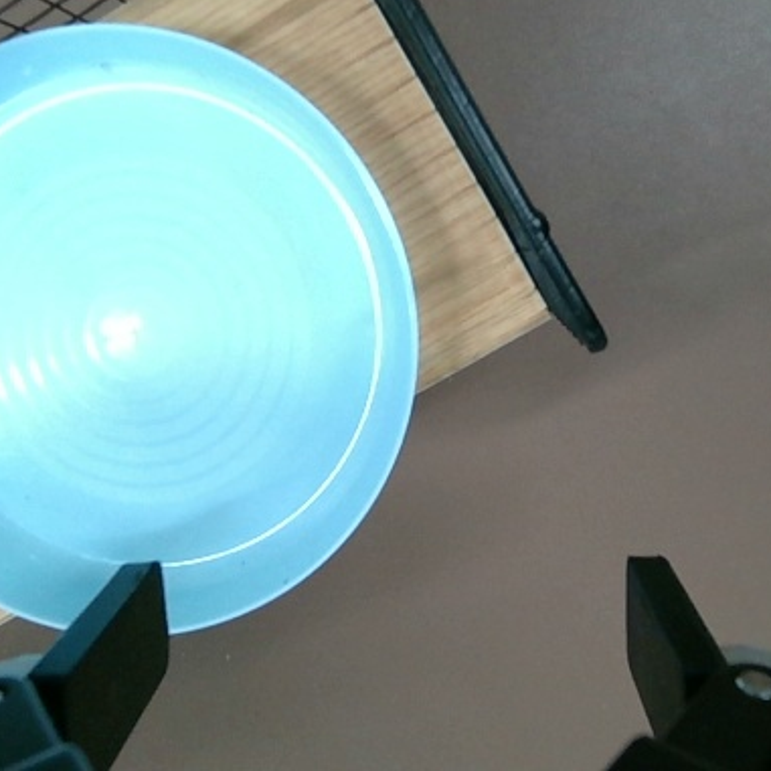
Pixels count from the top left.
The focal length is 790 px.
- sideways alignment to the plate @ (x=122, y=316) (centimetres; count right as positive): -9.2
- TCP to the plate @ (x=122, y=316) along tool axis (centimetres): 9.1
